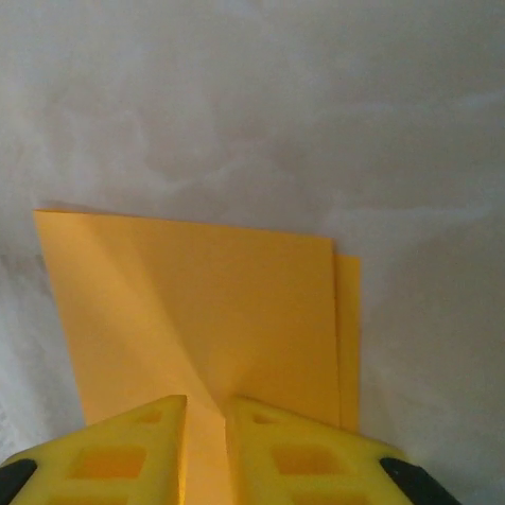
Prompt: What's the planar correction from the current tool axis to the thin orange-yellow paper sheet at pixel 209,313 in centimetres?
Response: left: 0.1 centimeters and up: 2.4 centimeters

